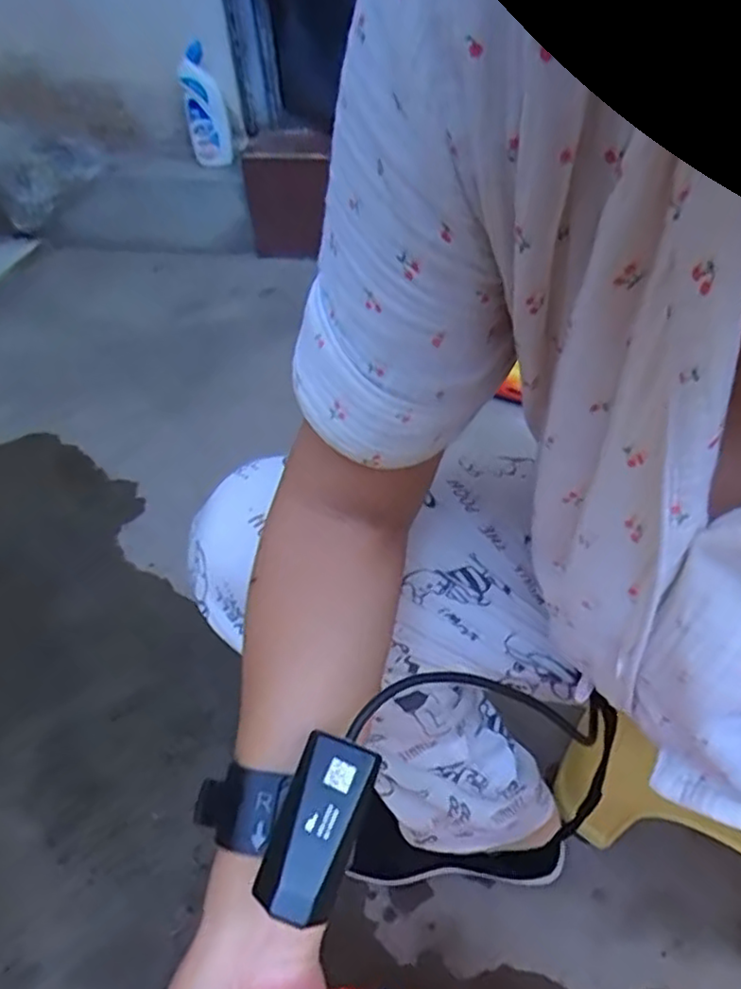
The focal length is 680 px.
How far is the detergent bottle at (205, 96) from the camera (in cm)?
134.5
